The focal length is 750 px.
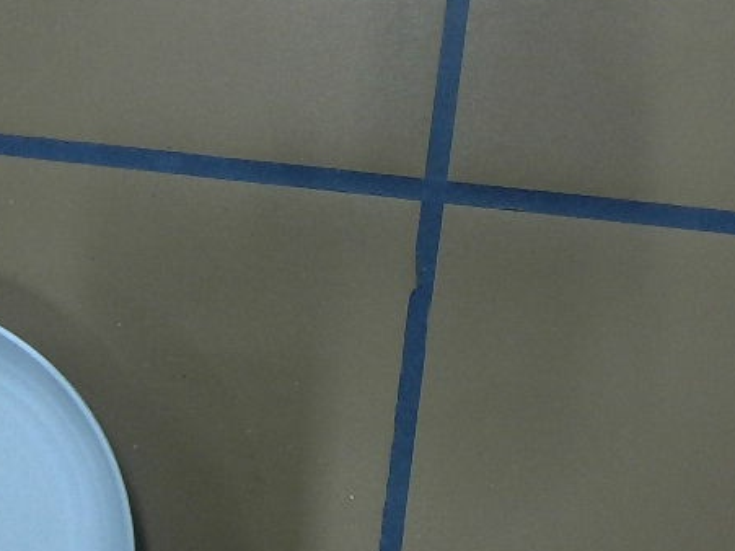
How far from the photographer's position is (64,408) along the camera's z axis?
32.6 cm

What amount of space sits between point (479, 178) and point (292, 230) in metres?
0.09

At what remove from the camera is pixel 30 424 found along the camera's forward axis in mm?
336

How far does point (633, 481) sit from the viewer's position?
33.4 centimetres

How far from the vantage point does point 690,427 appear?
334 mm

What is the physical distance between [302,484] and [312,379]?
0.159ft

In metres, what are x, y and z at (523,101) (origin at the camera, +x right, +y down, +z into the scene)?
(0.069, -0.077, 0.340)

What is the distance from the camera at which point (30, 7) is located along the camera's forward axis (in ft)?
1.14

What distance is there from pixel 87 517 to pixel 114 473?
36 mm

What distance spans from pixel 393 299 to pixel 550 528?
124 millimetres

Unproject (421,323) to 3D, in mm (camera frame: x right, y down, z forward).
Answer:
(24, 22, 339)

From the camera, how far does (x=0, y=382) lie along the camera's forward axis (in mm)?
335

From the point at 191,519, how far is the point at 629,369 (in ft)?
0.69

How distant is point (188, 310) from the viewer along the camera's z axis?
34.3 cm

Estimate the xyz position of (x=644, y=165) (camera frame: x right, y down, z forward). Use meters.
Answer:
(0.122, -0.048, 0.337)

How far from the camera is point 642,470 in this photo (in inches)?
13.17

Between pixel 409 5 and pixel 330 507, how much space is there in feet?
0.75

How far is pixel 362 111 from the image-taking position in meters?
0.34
